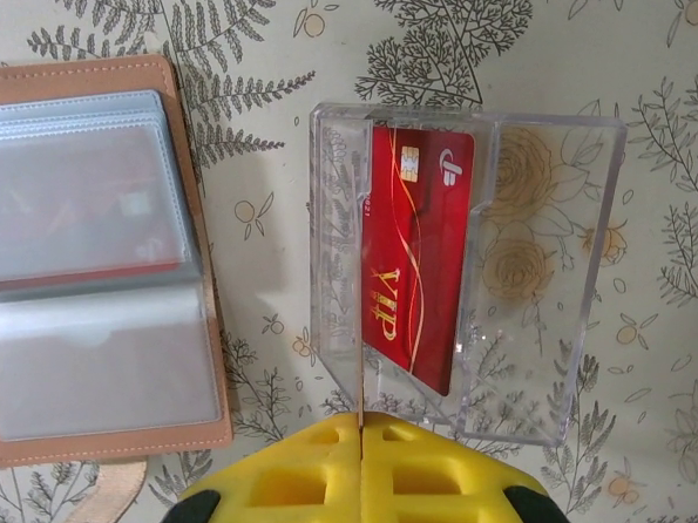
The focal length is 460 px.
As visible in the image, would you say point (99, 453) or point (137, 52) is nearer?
point (137, 52)

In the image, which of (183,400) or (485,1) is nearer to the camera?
(485,1)

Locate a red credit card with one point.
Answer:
(415,249)

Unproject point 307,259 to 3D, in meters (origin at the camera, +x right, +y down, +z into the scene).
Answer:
(-0.017, -0.001, 0.190)

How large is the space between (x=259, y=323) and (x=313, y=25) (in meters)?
0.120

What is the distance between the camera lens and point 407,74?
169 millimetres

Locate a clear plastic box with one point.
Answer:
[539, 284]

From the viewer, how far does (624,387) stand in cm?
21.6

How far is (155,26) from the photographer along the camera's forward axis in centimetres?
16.1

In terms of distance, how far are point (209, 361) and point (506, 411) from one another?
0.139 metres

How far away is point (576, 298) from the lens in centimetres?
20.0

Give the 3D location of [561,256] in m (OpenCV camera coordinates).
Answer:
(0.091, -0.002, 0.194)

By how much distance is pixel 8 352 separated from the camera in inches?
7.30

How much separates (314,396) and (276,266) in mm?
65

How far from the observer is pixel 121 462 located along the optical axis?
0.204m

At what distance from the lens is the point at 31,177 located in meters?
0.163

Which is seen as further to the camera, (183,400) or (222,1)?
(183,400)

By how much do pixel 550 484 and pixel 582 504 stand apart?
0.024m

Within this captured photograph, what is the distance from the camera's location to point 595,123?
0.177 meters
